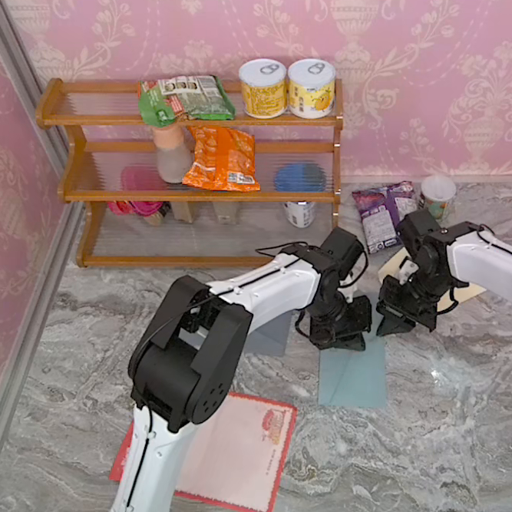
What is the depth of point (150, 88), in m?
0.91
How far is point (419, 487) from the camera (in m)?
0.83
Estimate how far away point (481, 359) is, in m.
0.96
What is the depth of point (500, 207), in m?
1.18
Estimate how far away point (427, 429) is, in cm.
88.8
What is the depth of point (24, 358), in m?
1.01
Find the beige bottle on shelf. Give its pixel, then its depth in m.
(173, 143), 0.955 m
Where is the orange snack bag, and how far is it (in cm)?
(224, 159), 100.2 cm
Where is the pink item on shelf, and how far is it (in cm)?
(133, 179), 105.0 cm
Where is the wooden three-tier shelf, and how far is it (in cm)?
(182, 143), 96.1 cm
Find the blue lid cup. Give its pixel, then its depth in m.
(299, 175), 1.085 m
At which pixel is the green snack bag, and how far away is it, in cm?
(164, 103), 88.3 cm
